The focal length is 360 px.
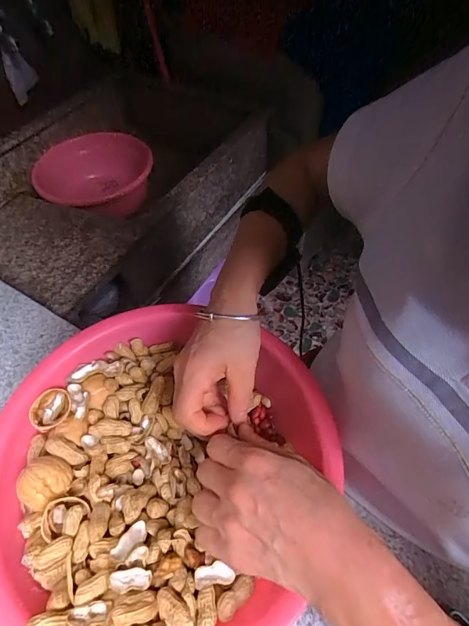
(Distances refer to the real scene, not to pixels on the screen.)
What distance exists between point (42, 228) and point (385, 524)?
939 millimetres

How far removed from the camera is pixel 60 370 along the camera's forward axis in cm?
32.2

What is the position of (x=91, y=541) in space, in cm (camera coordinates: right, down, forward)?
(-9.9, 15.9, 24.8)

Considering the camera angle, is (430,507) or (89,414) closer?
(430,507)

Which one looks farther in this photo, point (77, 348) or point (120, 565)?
point (77, 348)

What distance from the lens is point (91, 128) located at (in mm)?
1239

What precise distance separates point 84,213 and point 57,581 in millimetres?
895

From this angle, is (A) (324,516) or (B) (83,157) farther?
(B) (83,157)

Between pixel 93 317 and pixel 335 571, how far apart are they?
79.0cm

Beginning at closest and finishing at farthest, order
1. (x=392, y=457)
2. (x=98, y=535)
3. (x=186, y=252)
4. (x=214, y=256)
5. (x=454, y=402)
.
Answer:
1. (x=454, y=402)
2. (x=392, y=457)
3. (x=98, y=535)
4. (x=186, y=252)
5. (x=214, y=256)

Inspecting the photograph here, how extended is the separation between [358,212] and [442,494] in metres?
0.212

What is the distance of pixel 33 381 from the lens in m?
0.308

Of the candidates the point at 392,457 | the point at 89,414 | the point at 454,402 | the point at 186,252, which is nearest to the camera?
the point at 454,402

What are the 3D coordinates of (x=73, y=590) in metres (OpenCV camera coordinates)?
(-0.107, 0.184, 0.237)

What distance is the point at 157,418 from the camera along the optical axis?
32.3cm

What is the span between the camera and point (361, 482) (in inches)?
12.42

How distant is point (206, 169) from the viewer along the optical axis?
36.21 inches

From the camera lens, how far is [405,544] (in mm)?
300

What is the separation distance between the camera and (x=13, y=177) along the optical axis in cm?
103.8

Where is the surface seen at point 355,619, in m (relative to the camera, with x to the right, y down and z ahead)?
(0.065, 0.164, 0.191)

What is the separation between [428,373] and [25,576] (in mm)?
293

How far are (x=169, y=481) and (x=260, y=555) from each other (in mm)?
106

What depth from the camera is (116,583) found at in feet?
0.759
